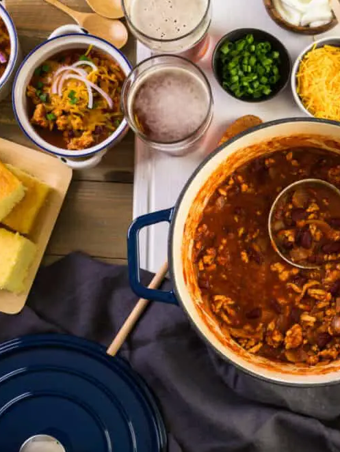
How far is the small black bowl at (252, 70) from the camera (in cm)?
89.8
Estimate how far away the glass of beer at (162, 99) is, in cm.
88.6
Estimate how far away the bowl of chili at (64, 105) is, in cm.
89.5
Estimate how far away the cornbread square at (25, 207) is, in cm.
90.0
